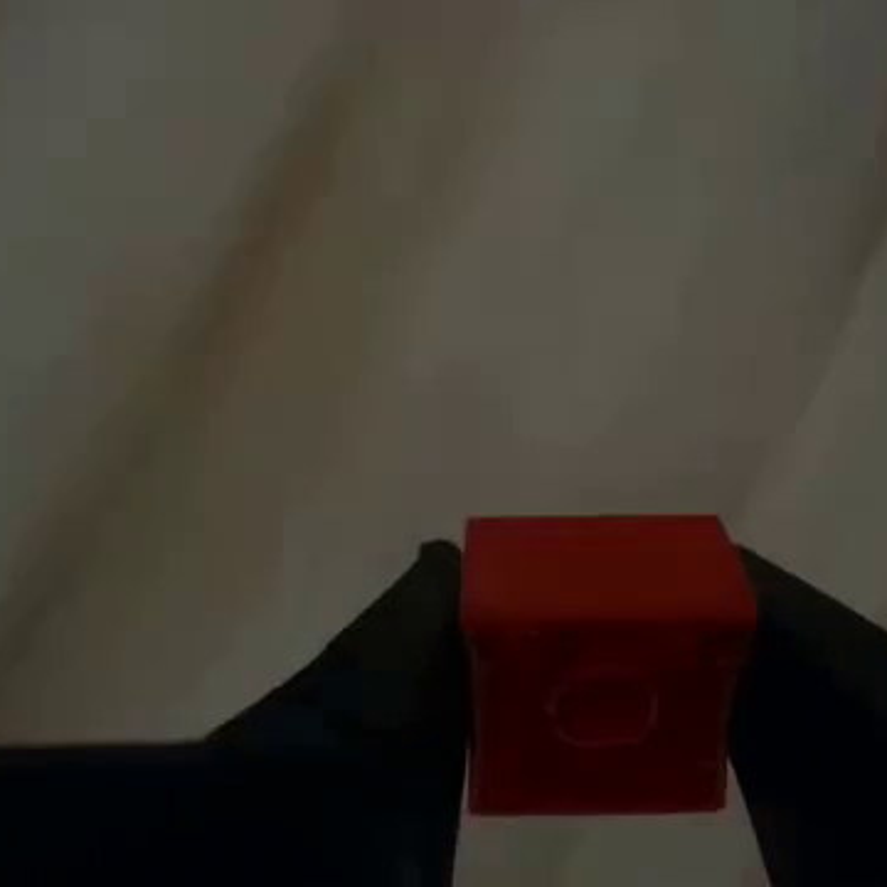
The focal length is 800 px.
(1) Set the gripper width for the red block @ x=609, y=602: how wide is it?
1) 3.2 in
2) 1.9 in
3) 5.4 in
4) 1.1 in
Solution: 4) 1.1 in
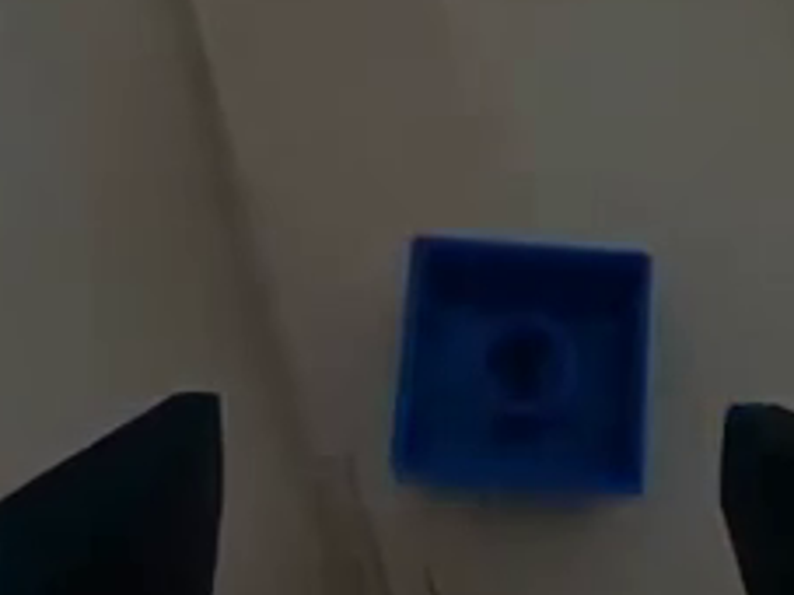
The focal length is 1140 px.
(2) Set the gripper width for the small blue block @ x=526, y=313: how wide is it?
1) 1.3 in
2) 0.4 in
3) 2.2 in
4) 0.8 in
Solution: 1) 1.3 in
